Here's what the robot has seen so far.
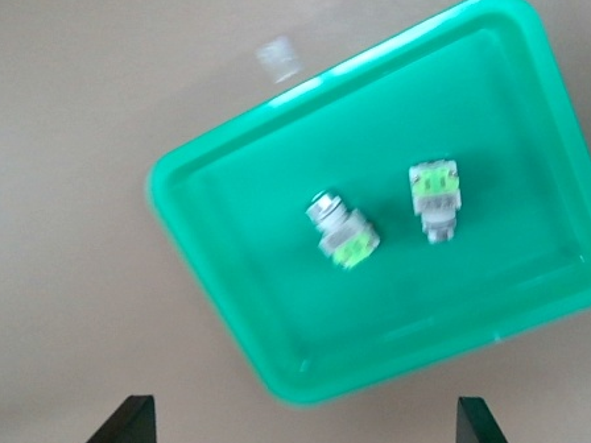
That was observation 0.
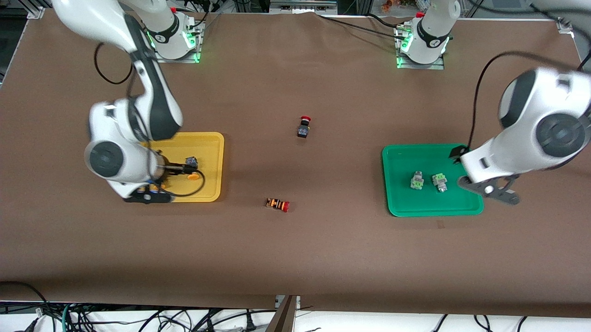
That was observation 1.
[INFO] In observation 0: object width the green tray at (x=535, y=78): 32 cm
